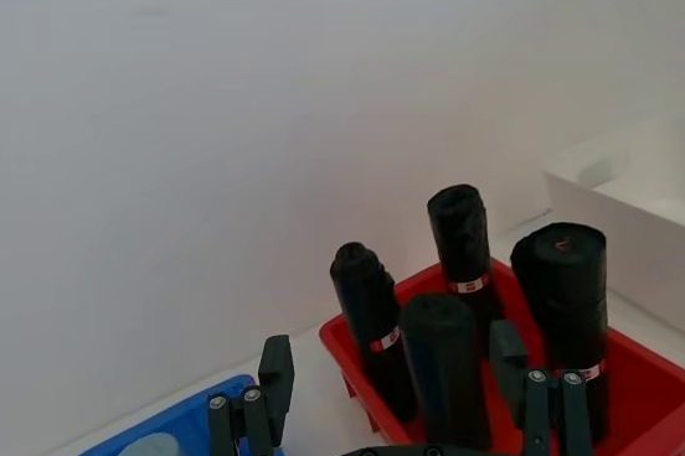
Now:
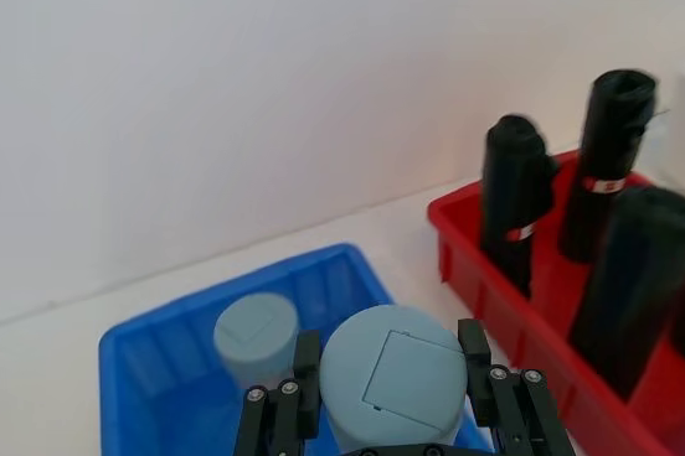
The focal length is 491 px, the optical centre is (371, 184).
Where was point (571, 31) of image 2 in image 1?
[448, 150]
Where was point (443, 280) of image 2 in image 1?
[351, 395]
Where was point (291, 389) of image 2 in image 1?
out of view
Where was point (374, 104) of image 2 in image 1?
[276, 243]
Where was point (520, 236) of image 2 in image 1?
[383, 346]
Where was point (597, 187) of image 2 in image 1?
[460, 289]
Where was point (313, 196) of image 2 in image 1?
[237, 332]
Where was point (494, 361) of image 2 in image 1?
out of view
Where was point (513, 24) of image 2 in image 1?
[389, 155]
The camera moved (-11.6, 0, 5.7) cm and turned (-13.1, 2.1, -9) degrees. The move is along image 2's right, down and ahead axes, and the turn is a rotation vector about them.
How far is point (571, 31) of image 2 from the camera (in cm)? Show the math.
Match in image 1: (448, 150)
Lens distortion: small
Without the rotation = (448, 150) rotated by (13.1, -2.1, 9) degrees = (446, 46)
Disparity in x = 446 − 571 = -125 px
Pixels from centre = 446 − 371 = 75 px
Depth = (focal length × move right − pixels from centre × move ahead) ÷ disparity = (491 × (-11.6) − 75 × 5.7) ÷ (-125) = (-5695.6 − 427.5) ÷ (-125) = -6123.1 ÷ (-125) = 49.0 cm
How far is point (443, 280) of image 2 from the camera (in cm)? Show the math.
Match in image 1: (351, 395)
Lens distortion: small
Without the rotation = (351, 395) rotated by (13.1, -2.1, 9) degrees = (313, 266)
Disparity in x = 313 − 443 = -130 px
Pixels from centre = 313 − 371 = -58 px
Depth = (focal length × move right − pixels from centre × move ahead) ÷ disparity = (491 × (-11.6) − (-58) × 5.7) ÷ (-130) = (-5695.6 − (-330.6)) ÷ (-130) = -5365 ÷ (-130) = 41.3 cm
